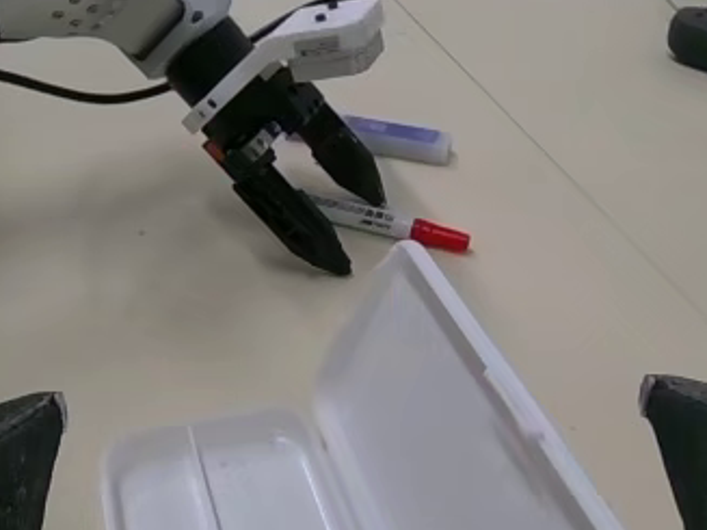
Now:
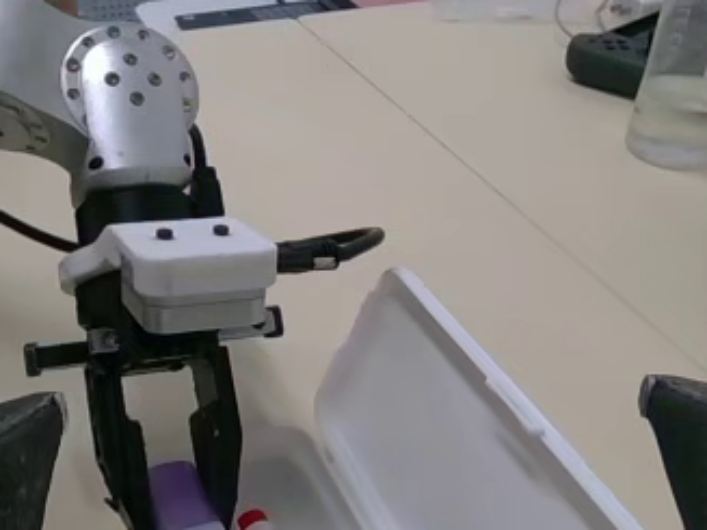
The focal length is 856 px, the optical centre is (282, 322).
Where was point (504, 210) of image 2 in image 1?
[576, 197]
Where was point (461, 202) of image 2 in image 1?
[529, 185]
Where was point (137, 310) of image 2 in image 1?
moved
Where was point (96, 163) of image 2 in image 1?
moved
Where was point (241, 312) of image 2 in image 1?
moved
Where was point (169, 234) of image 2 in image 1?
moved
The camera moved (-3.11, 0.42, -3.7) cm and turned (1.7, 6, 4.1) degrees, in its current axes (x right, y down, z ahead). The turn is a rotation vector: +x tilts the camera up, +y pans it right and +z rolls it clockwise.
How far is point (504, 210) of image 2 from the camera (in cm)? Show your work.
Match in image 1: (576, 197)
Lens distortion: small
Without the rotation = (576, 197) rotated by (-1.7, -6, -4.1) degrees = (470, 209)
Shift in x = 470 - 504 = -34 px
Pixels from centre = 470 - 282 = 188 px
Depth = (focal length * move right - pixels from centre * move ahead) / shift = (856 * (-3.11) - 188 * (-3.7)) / (-34) = (-2662.16 - (-695.6)) / (-34) = -1966.56 / (-34) = 57.8 cm
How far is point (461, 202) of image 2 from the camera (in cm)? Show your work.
Match in image 1: (529, 185)
Lens distortion: small
Without the rotation = (529, 185) rotated by (-1.7, -6, -4.1) degrees = (424, 200)
Shift in x = 424 - 461 = -37 px
Pixels from centre = 424 - 282 = 142 px
Depth = (focal length * move right - pixels from centre * move ahead) / shift = (856 * (-3.11) - 142 * (-3.7)) / (-37) = (-2662.16 - (-525.4)) / (-37) = -2136.76 / (-37) = 57.8 cm
